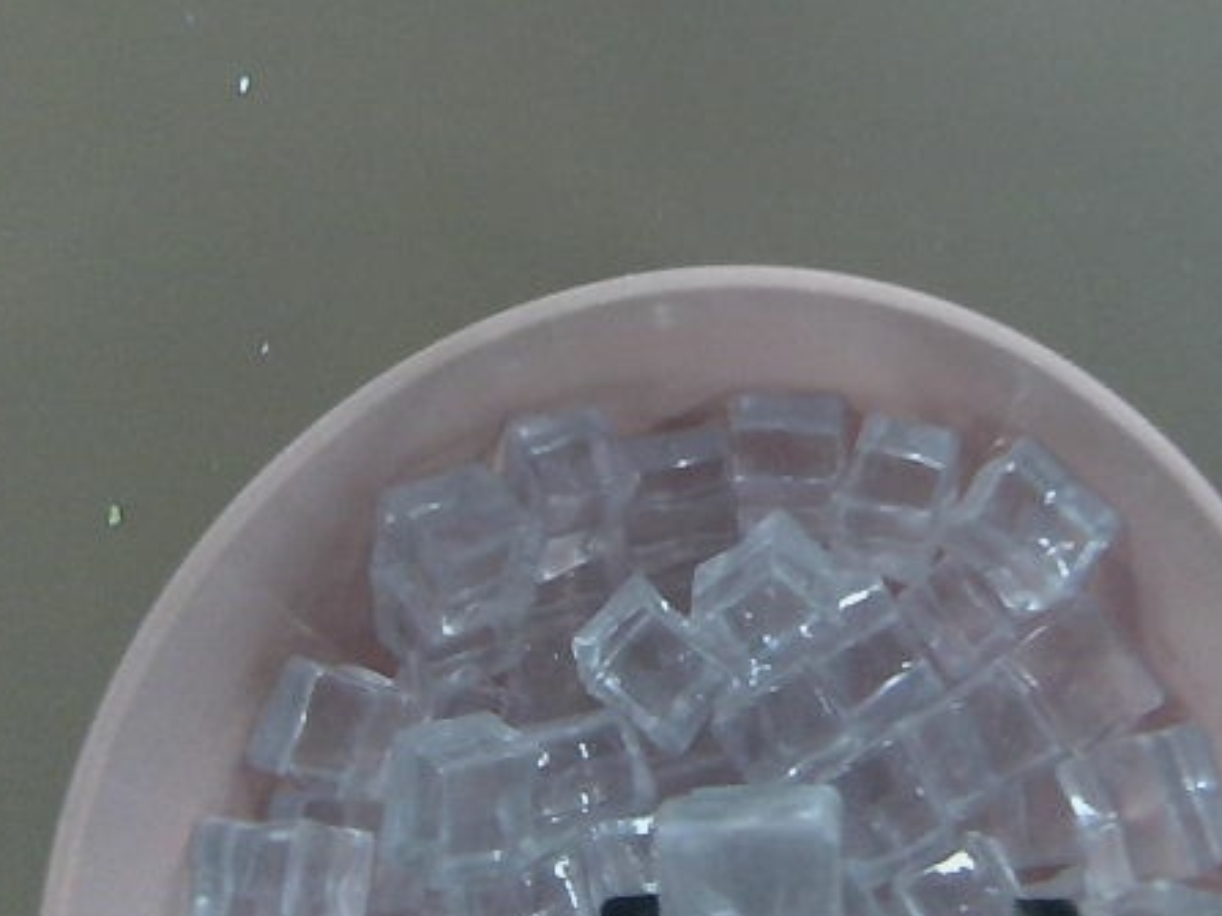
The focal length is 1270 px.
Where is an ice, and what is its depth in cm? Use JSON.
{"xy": [744, 854], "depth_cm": 16.2}
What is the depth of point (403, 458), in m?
0.220
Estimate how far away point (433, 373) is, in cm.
19.3
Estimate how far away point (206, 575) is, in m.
0.184
